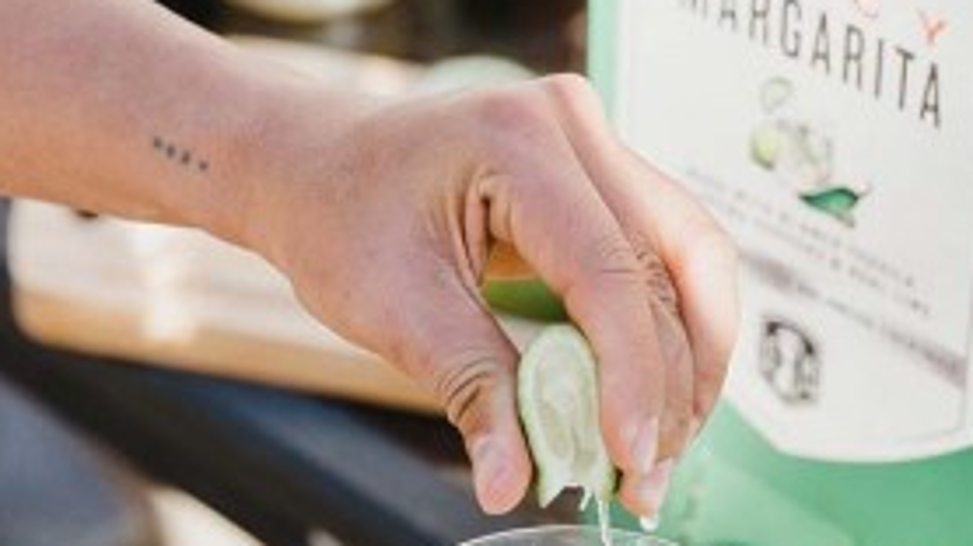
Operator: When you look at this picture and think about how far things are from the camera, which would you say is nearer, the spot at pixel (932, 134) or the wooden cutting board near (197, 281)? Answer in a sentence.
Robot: Of the spot at pixel (932, 134) and the wooden cutting board near (197, 281), the one in front from the camera's view is the spot at pixel (932, 134).
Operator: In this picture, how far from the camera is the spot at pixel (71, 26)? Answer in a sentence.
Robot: The distance between the lens and the spot at pixel (71, 26) is 107.2 cm.
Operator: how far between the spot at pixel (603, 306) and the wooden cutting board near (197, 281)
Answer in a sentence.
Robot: The segment joining the spot at pixel (603, 306) and the wooden cutting board near (197, 281) has a length of 30.2 cm.
